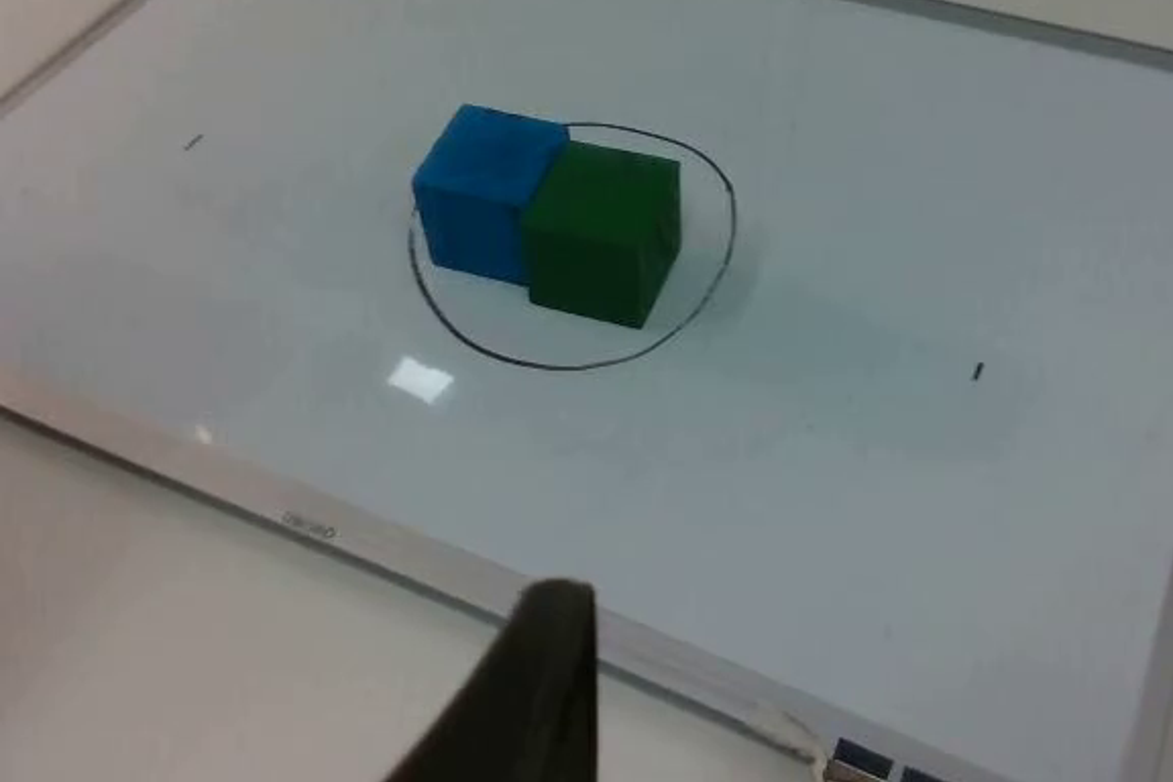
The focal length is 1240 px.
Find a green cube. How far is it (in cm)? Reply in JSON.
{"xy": [599, 225], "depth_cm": 46.2}
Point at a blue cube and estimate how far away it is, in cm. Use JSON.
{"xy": [481, 174], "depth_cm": 48.1}
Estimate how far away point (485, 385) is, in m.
0.479
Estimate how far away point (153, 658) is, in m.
0.414
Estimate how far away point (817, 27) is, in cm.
62.0
